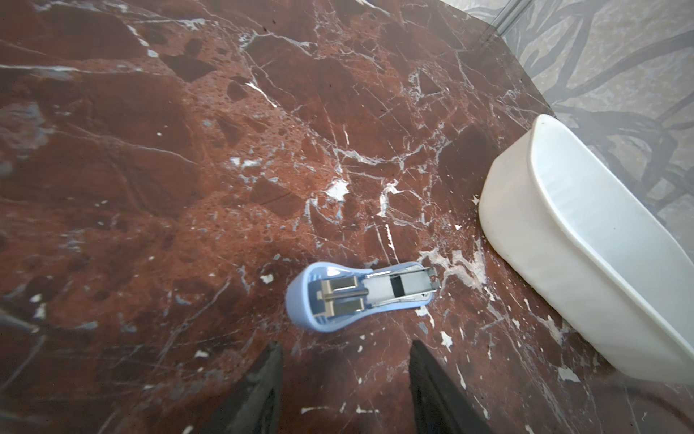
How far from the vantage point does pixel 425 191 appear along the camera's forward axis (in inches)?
8.83

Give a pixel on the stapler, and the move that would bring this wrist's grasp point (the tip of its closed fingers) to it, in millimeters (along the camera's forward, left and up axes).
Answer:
(361, 297), offset (36, -9, 10)

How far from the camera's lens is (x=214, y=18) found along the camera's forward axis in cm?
19.9

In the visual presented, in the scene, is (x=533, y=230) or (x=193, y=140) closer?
(x=193, y=140)

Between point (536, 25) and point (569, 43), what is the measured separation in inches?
3.46

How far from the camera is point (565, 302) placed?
21.1 centimetres

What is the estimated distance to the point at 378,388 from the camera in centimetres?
13.7

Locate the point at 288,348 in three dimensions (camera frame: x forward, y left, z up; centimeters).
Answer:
(12.6, 3.0, -6.4)

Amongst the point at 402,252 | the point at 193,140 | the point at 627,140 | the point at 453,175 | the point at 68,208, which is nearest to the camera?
the point at 68,208

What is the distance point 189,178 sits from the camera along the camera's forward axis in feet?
0.458

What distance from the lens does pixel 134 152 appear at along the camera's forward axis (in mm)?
133

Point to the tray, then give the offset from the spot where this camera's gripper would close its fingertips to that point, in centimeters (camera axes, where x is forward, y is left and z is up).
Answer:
(544, 240), offset (9.3, -15.3, 3.3)

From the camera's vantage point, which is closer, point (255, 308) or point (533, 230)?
point (255, 308)

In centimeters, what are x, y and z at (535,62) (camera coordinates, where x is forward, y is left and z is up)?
(57.9, -45.1, 34.0)

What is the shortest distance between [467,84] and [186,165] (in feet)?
1.276

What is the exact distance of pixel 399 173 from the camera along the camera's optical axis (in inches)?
8.62

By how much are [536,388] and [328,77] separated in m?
0.298

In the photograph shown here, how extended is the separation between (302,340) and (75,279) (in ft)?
0.336

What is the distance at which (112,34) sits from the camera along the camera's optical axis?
0.509 feet
